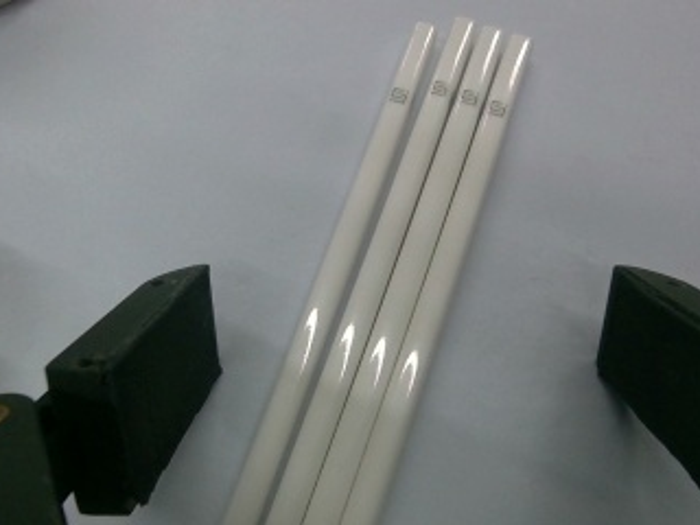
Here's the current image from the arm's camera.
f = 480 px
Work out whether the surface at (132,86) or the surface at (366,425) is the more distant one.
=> surface at (132,86)
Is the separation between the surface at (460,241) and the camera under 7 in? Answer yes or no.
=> yes
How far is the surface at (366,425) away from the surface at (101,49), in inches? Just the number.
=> 5.4
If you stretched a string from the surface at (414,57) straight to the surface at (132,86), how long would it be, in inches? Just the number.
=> 3.2
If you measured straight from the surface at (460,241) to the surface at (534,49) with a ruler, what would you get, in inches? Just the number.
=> 3.0
